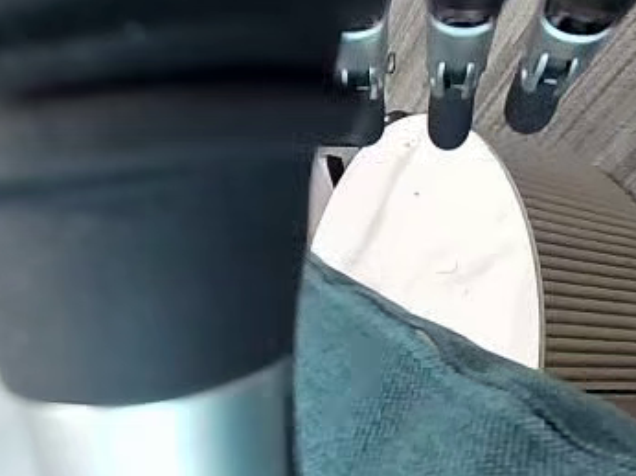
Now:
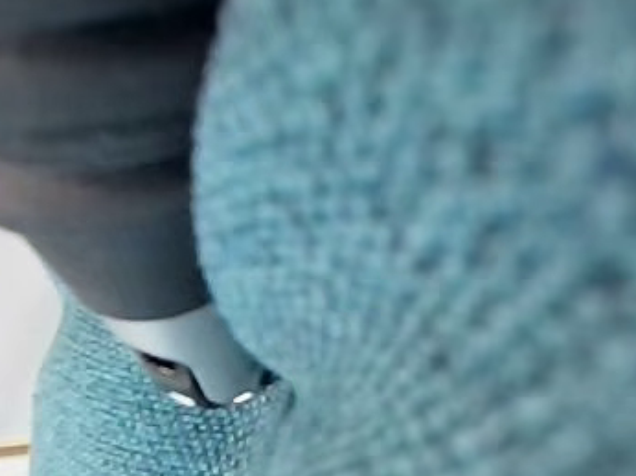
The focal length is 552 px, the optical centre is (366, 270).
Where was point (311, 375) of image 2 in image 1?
out of view
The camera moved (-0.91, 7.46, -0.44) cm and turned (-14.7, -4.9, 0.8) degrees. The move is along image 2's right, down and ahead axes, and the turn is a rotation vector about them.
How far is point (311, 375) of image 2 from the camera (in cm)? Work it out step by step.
Match in image 1: out of view, so can't triangulate
Depth ≈ 5.0 cm
